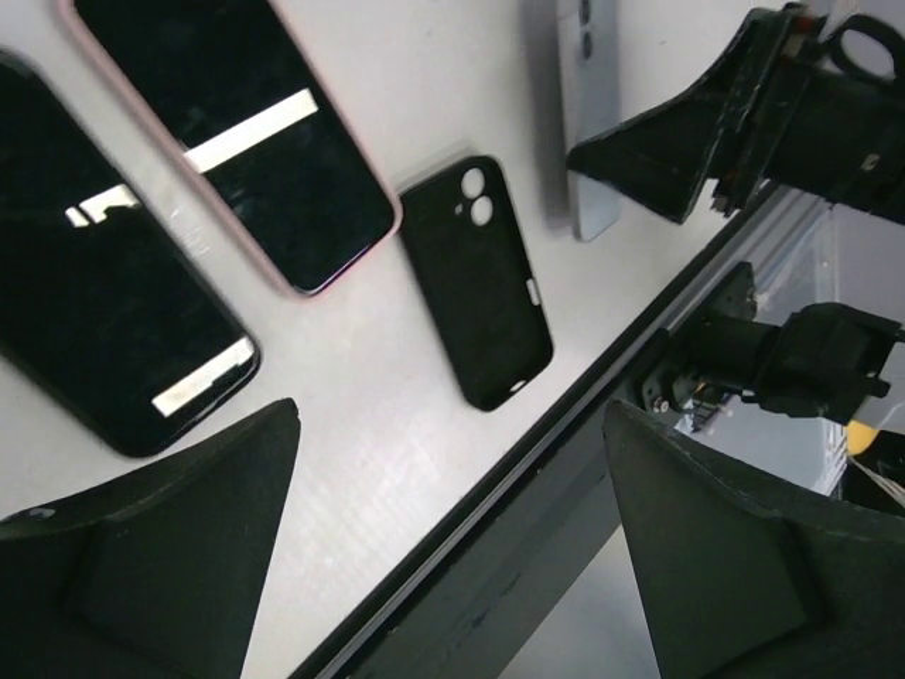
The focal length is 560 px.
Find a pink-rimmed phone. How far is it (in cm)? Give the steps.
Pixel: (234, 142)
Opposite edges: (173, 159), (304, 54)
Size in pixels = √((304 - 173)² + (159 - 54)²) = 168 px
True size ≈ 7.3 cm
Distance from the camera = focal length · true size / size in pixels = 560 · 7.3 / 168 = 24.3 cm
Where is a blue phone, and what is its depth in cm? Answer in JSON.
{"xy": [594, 128], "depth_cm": 33.7}
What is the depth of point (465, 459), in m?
0.373
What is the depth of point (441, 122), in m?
0.304
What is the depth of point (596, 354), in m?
0.437
